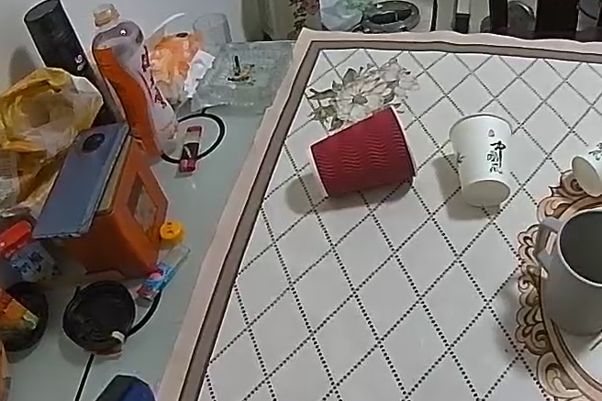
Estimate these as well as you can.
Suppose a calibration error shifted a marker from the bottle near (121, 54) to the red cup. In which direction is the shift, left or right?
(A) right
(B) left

(A)

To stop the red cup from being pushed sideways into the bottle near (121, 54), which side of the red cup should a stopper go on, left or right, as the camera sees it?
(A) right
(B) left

(B)

